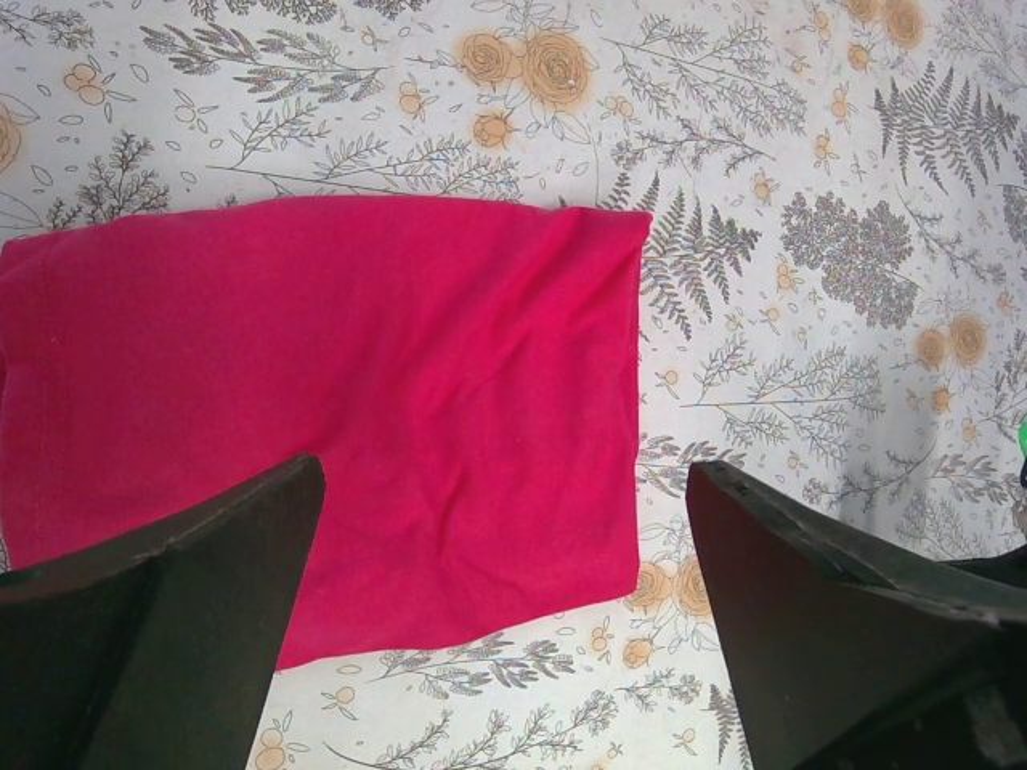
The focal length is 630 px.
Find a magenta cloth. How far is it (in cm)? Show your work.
Position in the image: (440, 348)
Opposite edges: (324, 198), (324, 655)
Size in the image = 655 - 198 = 457 px
Actual size ≈ 21.0 cm
Distance from the camera = focal length × actual size / size in the image = 630 × 21.0 / 457 = 28.9 cm
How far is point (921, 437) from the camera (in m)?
0.44
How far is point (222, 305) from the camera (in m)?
0.26
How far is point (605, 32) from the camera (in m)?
0.36
